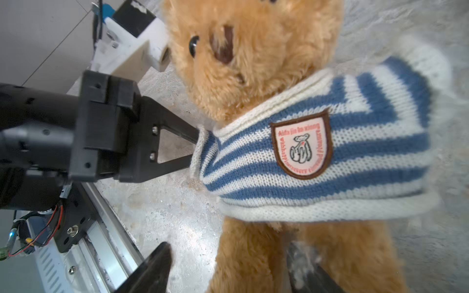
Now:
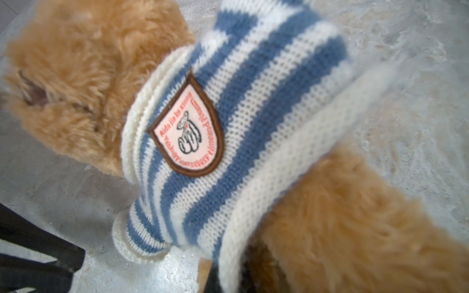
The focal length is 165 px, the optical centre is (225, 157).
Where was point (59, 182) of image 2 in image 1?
hidden
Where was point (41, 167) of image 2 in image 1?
hidden
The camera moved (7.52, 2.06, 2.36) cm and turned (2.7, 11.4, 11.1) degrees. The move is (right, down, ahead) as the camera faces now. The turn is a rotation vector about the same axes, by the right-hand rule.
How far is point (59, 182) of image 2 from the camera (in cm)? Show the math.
Same point in image 1: hidden, so can't triangulate
Depth by eye ~ 20.5 cm
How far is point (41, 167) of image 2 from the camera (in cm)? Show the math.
Same point in image 1: hidden, so can't triangulate
Depth by eye ~ 21.7 cm
